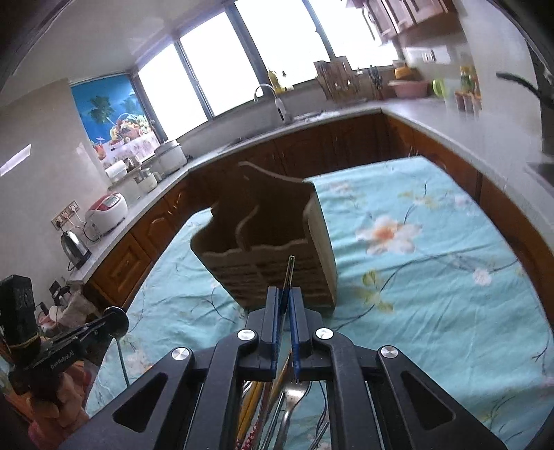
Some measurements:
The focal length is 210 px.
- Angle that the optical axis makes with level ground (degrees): 31
